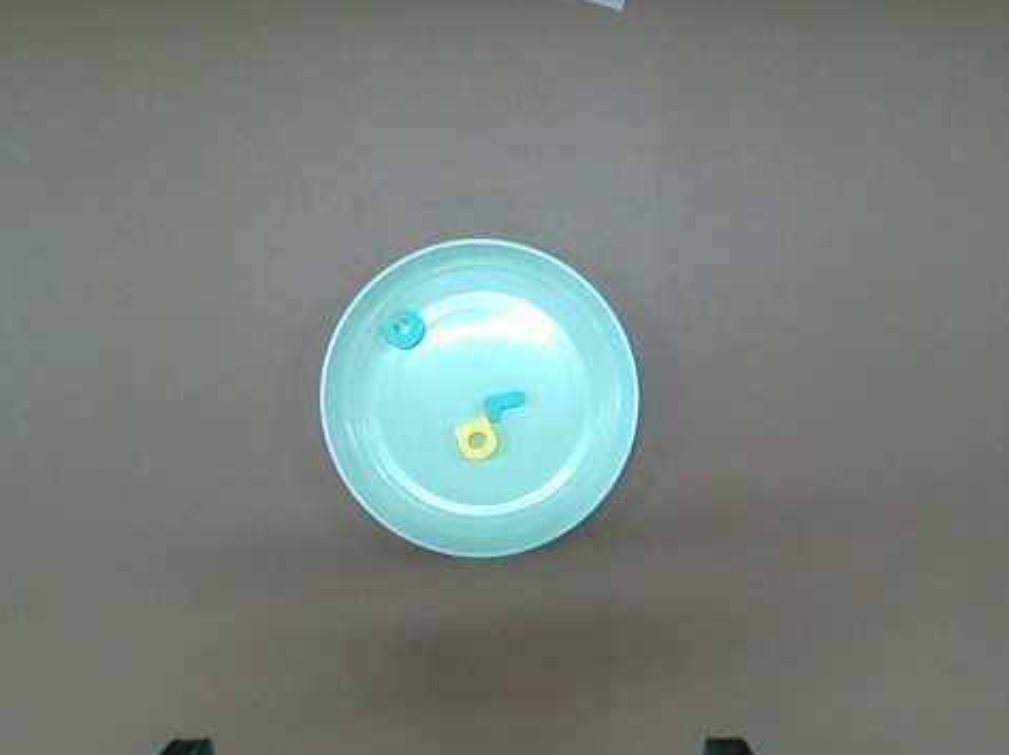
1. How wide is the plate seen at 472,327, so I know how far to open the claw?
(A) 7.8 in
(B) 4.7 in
A
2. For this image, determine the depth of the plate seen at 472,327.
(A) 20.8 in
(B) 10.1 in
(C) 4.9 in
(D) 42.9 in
A
